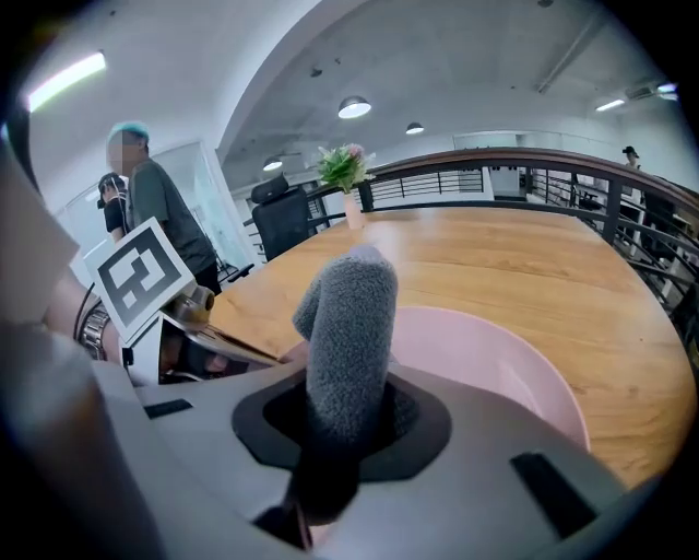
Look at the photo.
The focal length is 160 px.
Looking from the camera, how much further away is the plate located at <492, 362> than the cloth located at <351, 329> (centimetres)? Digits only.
3.4
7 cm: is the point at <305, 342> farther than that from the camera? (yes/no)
yes
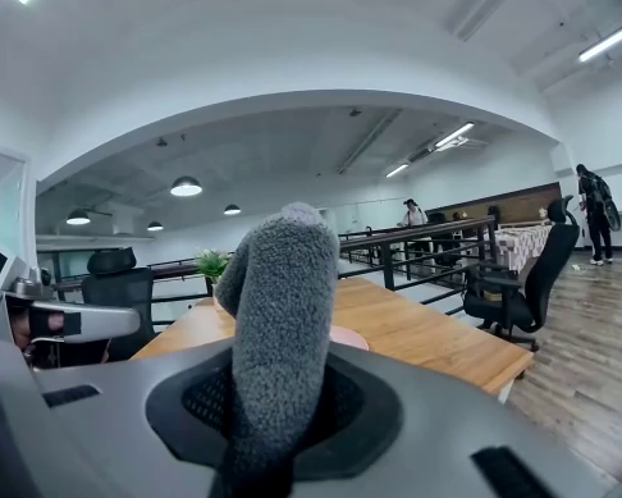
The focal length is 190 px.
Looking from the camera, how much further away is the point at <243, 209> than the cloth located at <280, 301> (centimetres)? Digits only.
504.7
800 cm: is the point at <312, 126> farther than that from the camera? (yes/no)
no
